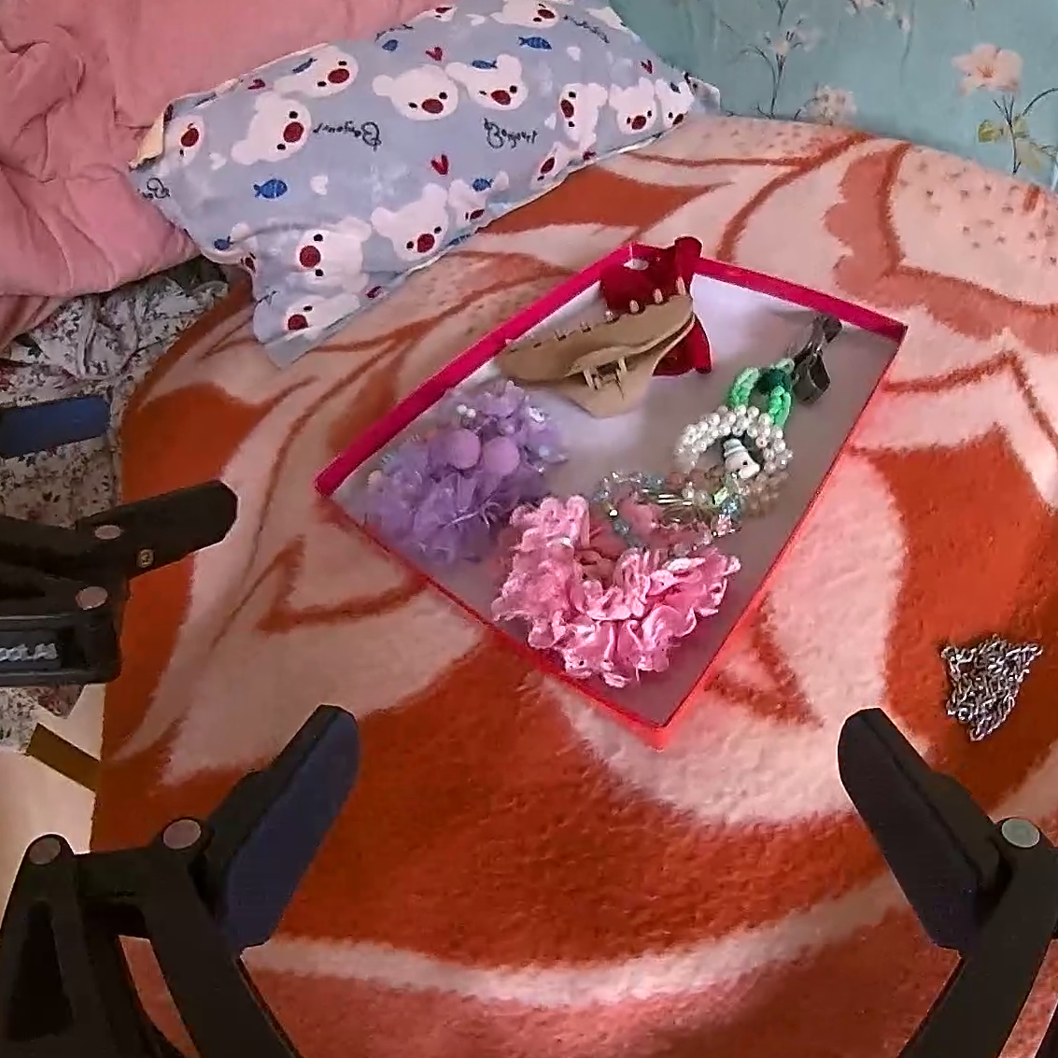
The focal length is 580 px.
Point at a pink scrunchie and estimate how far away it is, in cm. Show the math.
Pixel: (612, 610)
Edge pixels: (511, 562), (692, 630)
Size in the image = sqrt((692 - 511)^2 + (630 - 562)^2) = 193 px
Actual size: about 6.8 cm
Distance from the camera = focal length * actual size / size in the image = 580 * 6.8 / 193 = 20.4 cm
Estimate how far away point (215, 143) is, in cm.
31.3
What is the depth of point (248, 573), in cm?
28.1
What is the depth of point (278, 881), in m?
0.068
